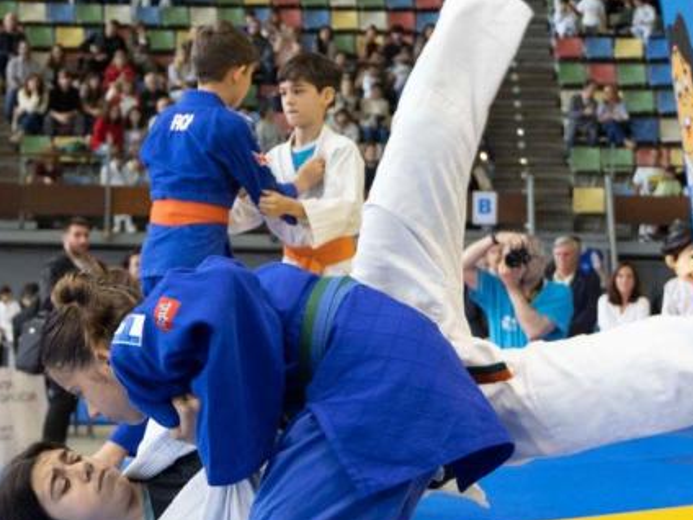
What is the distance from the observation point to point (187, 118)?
5.46 m

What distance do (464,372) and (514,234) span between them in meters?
2.88

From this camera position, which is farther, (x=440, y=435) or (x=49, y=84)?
(x=49, y=84)

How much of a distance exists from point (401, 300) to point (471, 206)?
46.3ft

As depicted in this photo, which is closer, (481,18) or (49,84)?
(481,18)

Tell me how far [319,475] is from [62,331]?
2.06ft

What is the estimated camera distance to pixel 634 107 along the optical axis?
2130 centimetres

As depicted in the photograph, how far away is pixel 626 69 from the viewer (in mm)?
22123

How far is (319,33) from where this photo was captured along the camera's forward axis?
863 inches

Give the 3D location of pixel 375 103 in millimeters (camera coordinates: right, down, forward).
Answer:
(328, -1828, 19501)

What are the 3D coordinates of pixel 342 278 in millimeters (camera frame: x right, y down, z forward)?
(-8, 35, 3049)

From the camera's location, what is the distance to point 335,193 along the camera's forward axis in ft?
19.1

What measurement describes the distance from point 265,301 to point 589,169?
1644cm

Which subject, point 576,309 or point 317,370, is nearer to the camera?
point 317,370

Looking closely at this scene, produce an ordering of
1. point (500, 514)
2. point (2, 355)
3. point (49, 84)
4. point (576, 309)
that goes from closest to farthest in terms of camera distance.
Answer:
point (500, 514)
point (576, 309)
point (2, 355)
point (49, 84)

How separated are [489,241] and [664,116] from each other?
15770 millimetres

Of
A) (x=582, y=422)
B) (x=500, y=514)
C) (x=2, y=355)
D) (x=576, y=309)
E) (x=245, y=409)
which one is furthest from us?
(x=2, y=355)

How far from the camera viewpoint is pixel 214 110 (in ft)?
17.9

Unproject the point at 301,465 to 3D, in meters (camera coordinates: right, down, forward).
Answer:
(-0.08, 0.36, 2.89)

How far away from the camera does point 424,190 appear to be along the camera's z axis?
141 inches

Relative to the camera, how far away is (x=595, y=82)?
2180cm

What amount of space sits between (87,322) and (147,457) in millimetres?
426

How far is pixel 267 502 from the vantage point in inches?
114
